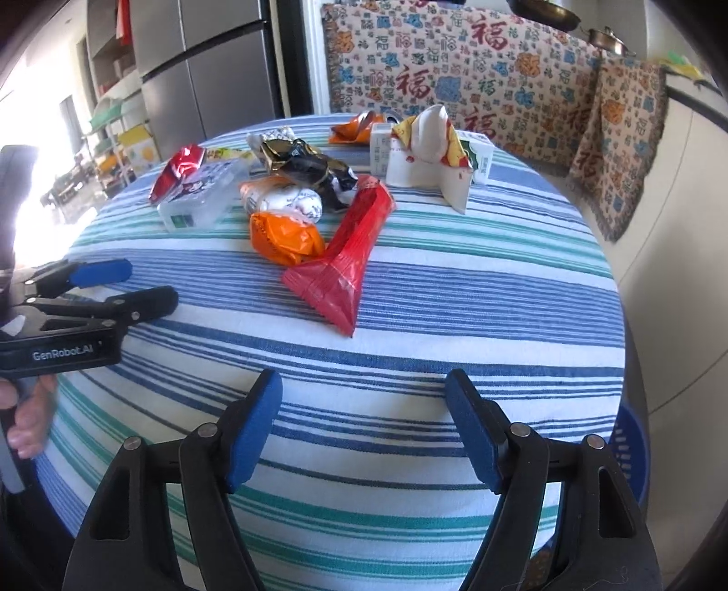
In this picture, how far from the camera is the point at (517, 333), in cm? 13.1 cm.
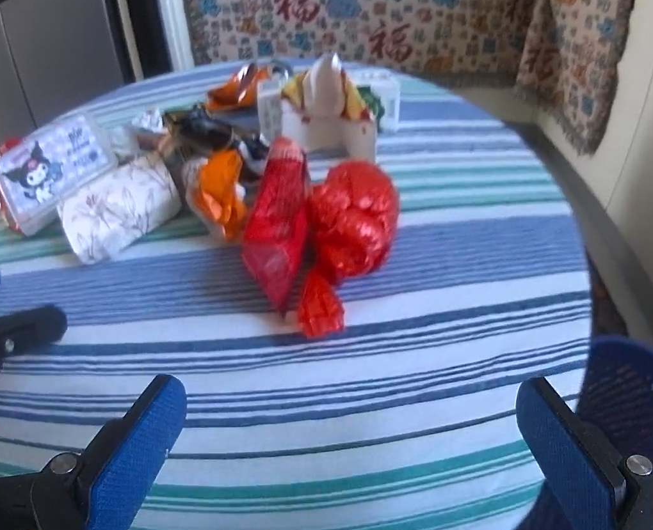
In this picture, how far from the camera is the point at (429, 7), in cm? 82.8 cm.
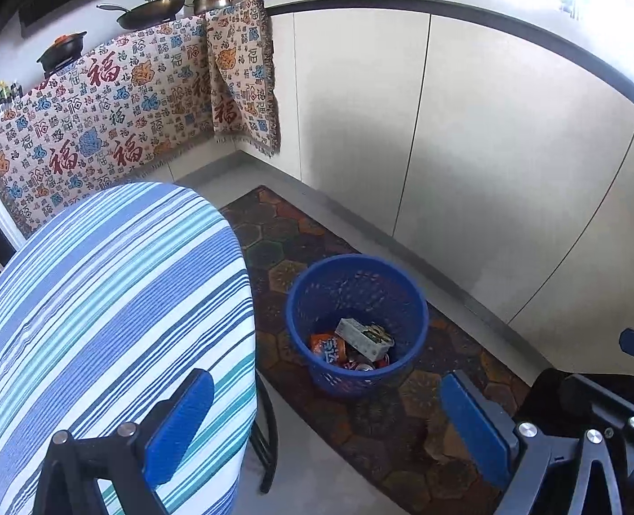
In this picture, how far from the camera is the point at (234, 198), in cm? 110.3 cm.
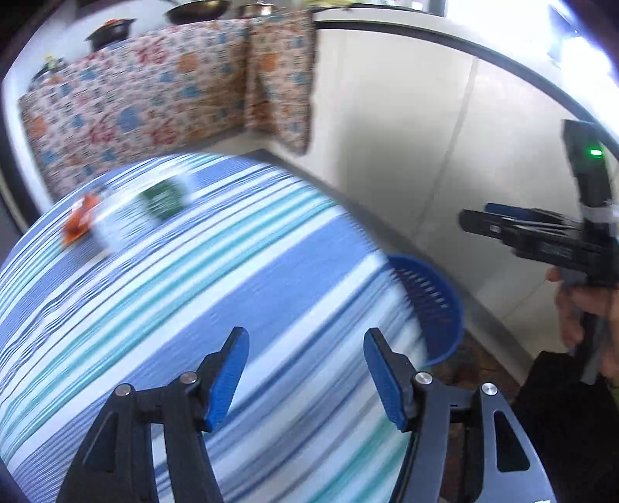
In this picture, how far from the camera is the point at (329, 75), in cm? 58.9 cm.
